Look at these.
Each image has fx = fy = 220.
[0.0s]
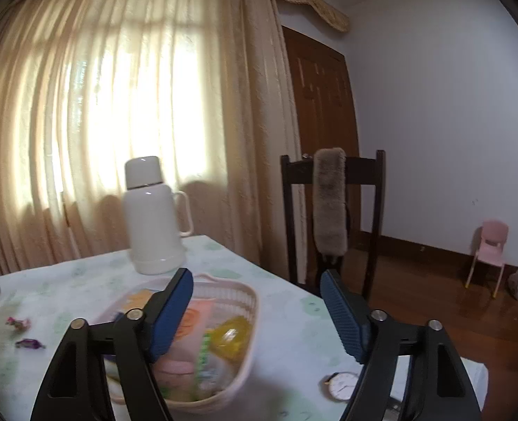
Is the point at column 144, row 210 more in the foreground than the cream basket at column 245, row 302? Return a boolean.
False
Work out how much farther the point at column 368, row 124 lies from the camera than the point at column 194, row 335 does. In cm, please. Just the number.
169.6
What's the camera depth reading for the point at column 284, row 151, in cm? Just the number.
119.0
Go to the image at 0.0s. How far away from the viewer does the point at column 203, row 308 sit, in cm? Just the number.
18.5
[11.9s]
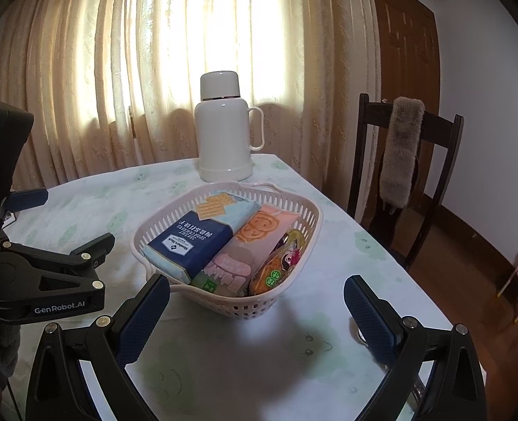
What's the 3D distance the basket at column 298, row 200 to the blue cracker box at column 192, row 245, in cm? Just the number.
12.9
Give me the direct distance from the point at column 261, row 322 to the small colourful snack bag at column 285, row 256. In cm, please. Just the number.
6.8
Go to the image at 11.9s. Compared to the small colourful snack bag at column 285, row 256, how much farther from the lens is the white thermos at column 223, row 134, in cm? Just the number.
24.7
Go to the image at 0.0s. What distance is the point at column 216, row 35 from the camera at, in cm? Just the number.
90.0
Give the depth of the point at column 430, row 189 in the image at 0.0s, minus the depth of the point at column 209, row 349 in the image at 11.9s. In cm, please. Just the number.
130.7
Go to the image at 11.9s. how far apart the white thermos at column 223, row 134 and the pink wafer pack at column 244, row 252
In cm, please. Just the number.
31.6
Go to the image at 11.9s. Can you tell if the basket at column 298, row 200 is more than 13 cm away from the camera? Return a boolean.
True
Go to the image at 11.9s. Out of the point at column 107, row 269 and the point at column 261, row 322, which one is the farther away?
point at column 107, row 269
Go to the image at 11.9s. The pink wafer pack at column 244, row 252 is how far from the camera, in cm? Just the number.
17.7
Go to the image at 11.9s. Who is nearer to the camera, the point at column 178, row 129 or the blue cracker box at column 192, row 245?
blue cracker box at column 192, row 245
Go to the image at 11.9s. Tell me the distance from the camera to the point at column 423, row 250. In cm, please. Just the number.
127.8
